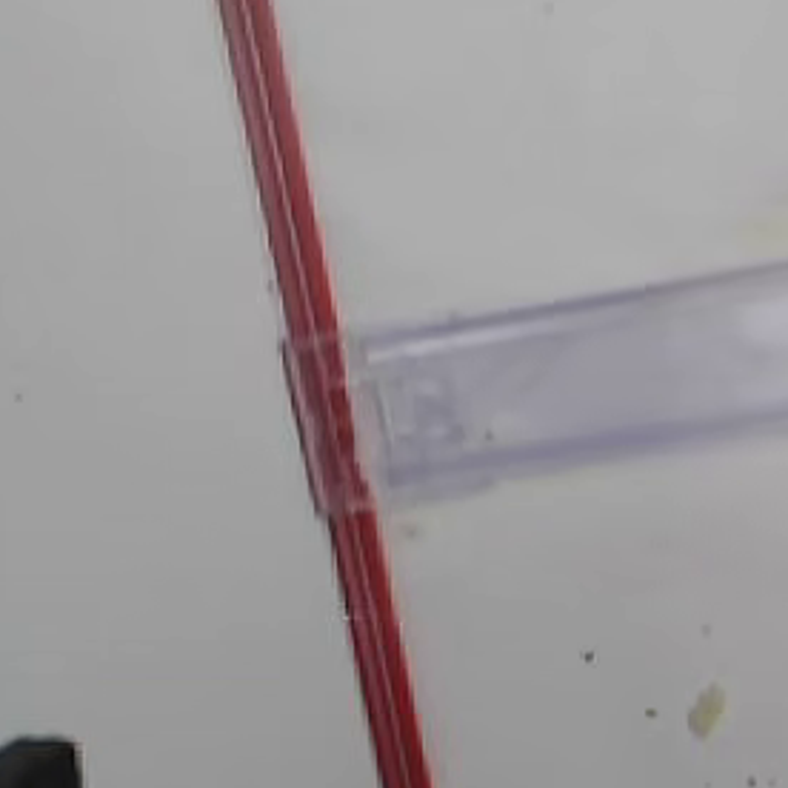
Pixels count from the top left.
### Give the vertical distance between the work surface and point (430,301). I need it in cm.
0.0 centimetres

